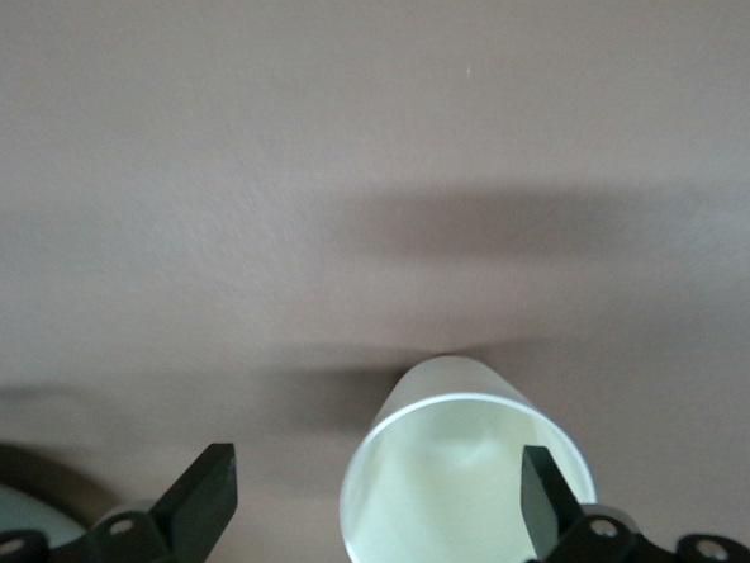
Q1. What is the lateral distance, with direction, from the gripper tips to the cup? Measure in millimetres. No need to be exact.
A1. 19 right

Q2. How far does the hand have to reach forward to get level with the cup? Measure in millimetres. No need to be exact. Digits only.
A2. 23

